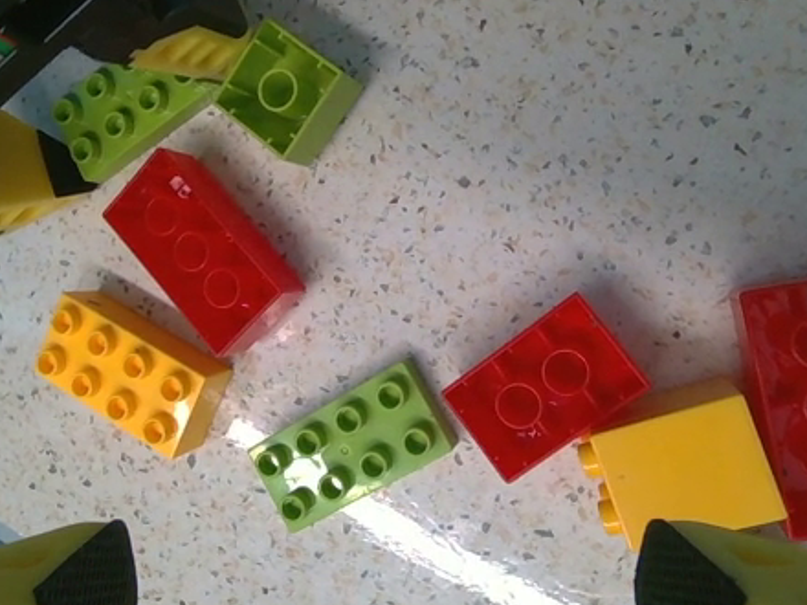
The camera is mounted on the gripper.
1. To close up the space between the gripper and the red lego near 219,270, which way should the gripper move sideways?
Left.
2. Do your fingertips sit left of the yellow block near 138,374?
No.
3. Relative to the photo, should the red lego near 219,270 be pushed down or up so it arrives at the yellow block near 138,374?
Down.
